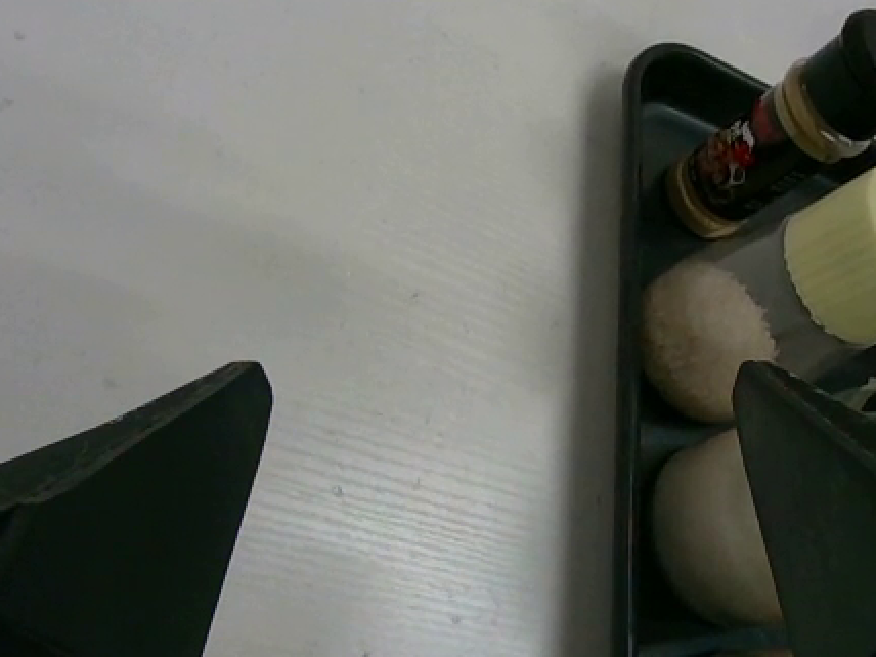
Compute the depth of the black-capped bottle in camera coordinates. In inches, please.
approx. 10.5 in

